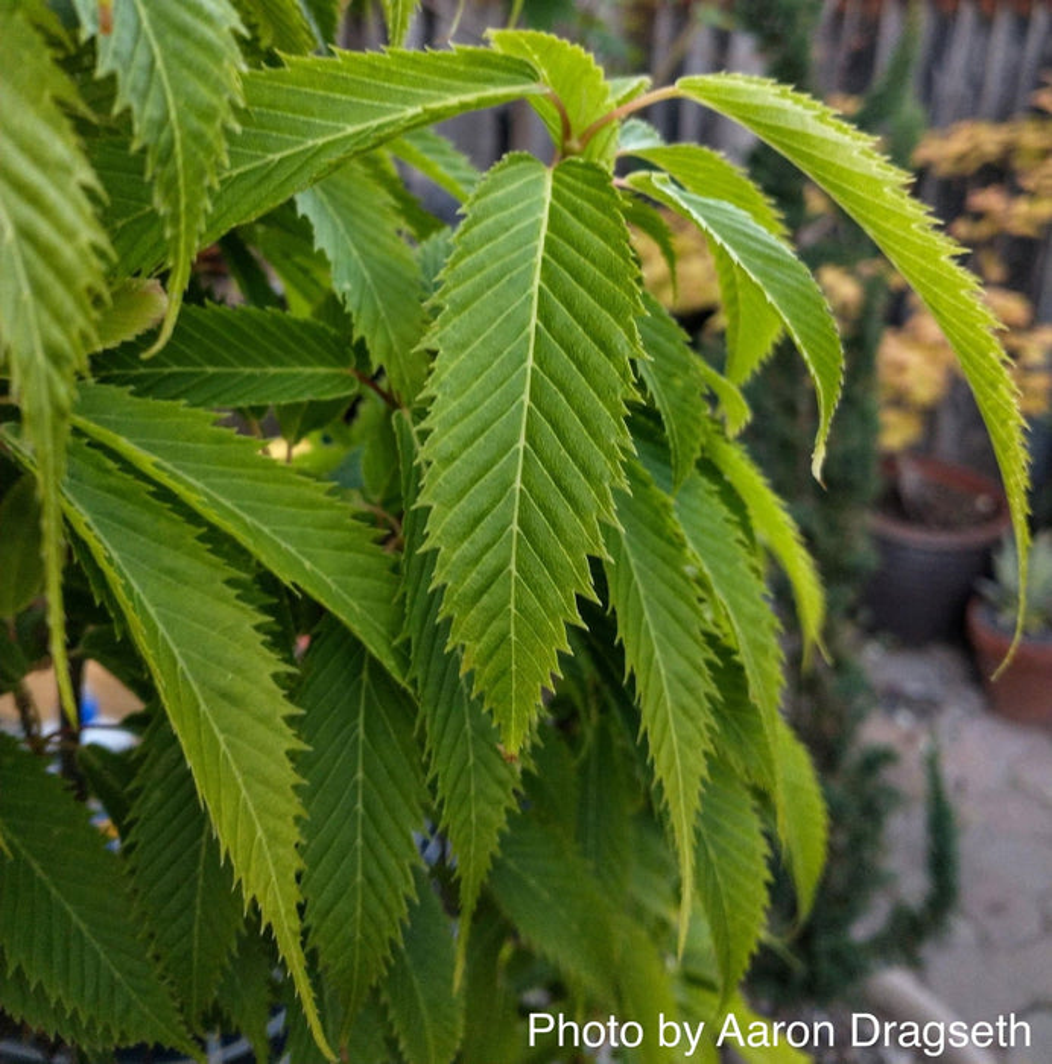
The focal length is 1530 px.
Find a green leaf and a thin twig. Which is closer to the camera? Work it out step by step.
Green leaf: pixel (205, 683), depth ≈ 26.7 cm
Thin twig: pixel (627, 111), depth ≈ 29.8 cm
Comparison: 26.7 < 29.8
Closer: green leaf
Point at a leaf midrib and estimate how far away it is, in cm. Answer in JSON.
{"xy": [522, 433], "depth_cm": 25.5}
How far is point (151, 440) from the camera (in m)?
0.282
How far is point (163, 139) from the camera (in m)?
0.229
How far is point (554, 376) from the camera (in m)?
0.258
